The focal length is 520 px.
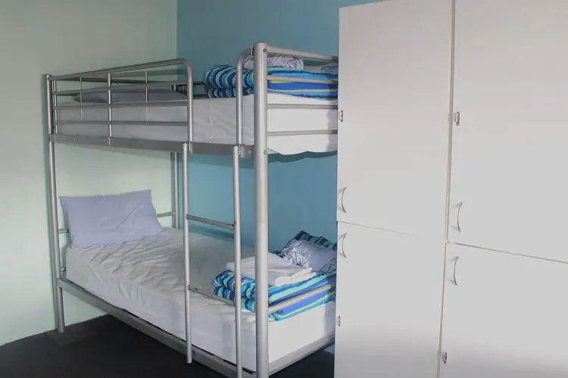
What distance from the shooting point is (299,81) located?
2.31 m

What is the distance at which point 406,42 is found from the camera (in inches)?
83.2

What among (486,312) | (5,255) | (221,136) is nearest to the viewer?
(486,312)

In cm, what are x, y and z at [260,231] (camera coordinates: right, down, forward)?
(-10, 18, 215)

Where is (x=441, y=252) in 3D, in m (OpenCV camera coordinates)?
(0.64, 0.26, 2.10)

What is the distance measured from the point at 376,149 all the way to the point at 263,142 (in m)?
0.51

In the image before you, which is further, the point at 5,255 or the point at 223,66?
the point at 5,255

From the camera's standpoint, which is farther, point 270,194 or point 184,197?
point 270,194

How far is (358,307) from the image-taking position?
2.40m

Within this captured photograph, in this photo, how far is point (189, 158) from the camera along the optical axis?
164 inches

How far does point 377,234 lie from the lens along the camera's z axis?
7.52 feet

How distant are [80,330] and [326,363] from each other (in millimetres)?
1822

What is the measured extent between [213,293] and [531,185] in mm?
1477

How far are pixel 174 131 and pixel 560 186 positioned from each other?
68.0 inches

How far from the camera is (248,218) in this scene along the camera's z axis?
3711 mm

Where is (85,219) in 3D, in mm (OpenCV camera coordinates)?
(-1415, 216, 3709)

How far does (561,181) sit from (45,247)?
10.9ft

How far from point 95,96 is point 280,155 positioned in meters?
1.26

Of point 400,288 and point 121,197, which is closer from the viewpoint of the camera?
point 400,288

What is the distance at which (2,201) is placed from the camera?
3.47m

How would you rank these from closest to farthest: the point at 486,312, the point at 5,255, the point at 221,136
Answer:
1. the point at 486,312
2. the point at 221,136
3. the point at 5,255

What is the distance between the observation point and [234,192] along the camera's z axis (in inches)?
87.3

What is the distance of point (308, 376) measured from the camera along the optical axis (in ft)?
10.1
